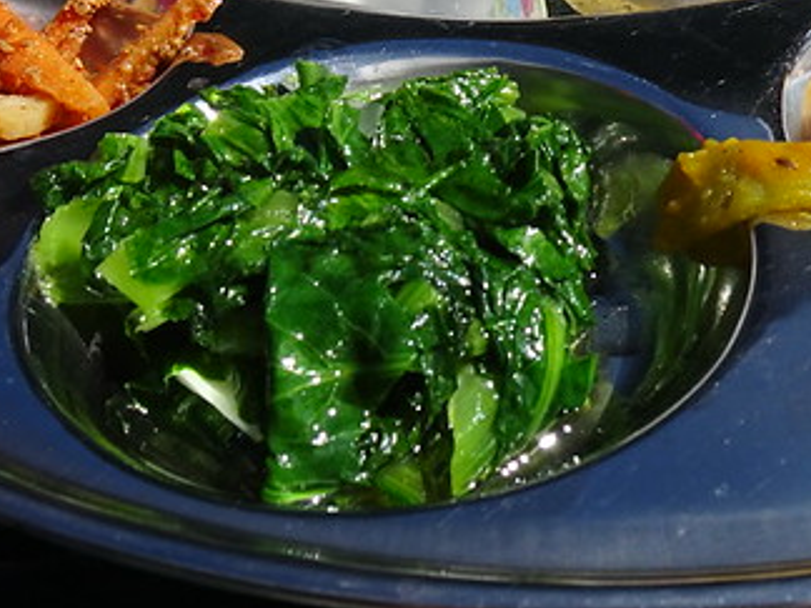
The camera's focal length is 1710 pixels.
Query: Taking depth into account, what's the distance between the food compartment near <617, 336> and point <421, 118>?
Result: ~51 millimetres.
Query: how far away is point <421, 394> from the camera in this shot
Result: ~255 millimetres.
Query: Is the food compartment near <617, 336> more than 200 millimetres from where the picture was taken?
Result: Yes.
Query: What's the z-distance of point <549, 354> from the camera?
Result: ~258 millimetres.
Query: If I'm looking through this camera, how far away is point <421, 118>?
Result: ~291 millimetres.
Query: I'm checking: point <456, 366> further than 100 millimetres from the camera?
Result: Yes.
